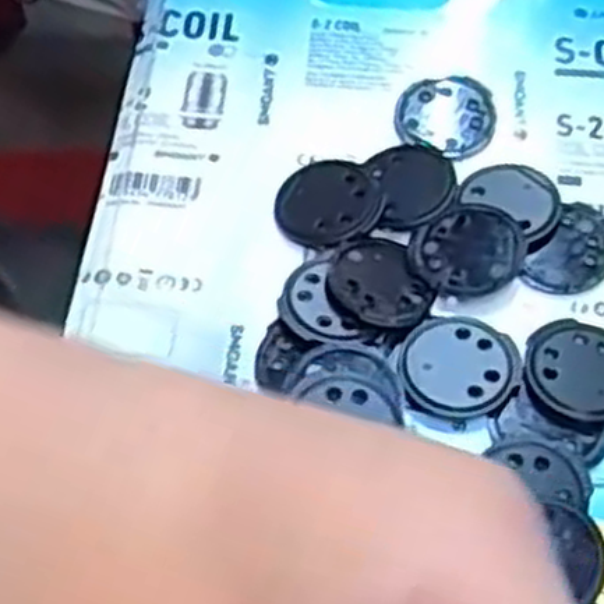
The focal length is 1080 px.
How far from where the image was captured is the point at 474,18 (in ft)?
1.138

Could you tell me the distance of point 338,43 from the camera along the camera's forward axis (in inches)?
13.52

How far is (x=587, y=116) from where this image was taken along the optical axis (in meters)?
0.325

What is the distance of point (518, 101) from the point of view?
0.329m

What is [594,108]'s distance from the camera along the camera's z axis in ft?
1.076

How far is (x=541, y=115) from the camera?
327 mm
